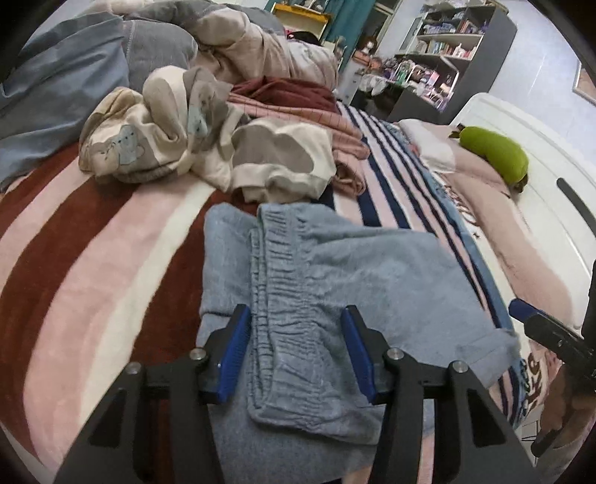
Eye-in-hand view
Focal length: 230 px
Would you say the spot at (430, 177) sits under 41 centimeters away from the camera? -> No.
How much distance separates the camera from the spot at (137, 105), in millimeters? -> 159 millimeters.
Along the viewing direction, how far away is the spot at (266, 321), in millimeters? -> 111 millimeters.
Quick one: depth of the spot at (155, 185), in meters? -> 0.19 meters.
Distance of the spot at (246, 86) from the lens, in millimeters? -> 323 millimeters.
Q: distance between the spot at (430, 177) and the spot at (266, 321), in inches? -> 29 inches.
